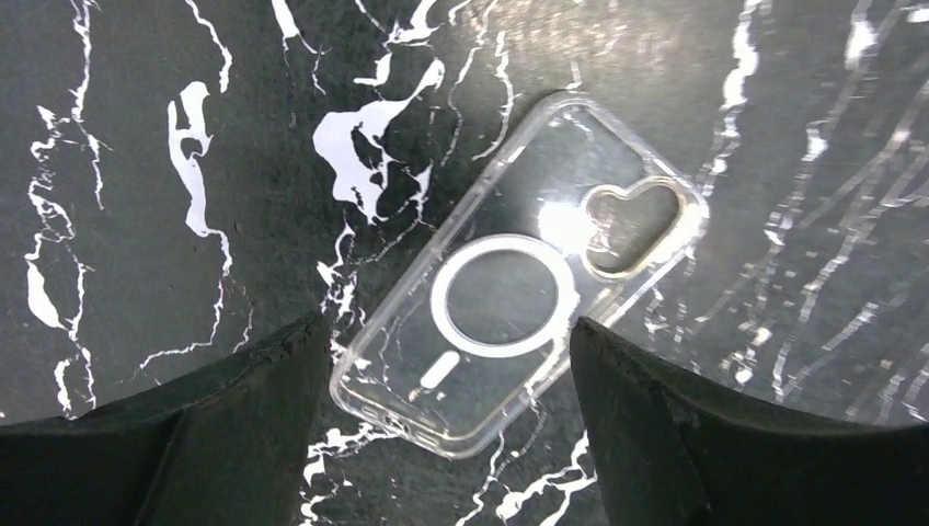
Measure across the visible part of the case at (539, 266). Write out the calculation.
Physical size ≈ 15.8 cm
Edge pixels: (402, 435), (641, 142)
Size in the image = √((641 - 402)² + (435 - 142)²) = 378 px
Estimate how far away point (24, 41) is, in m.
0.136
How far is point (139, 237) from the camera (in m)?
0.165
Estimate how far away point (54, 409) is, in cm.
19.7
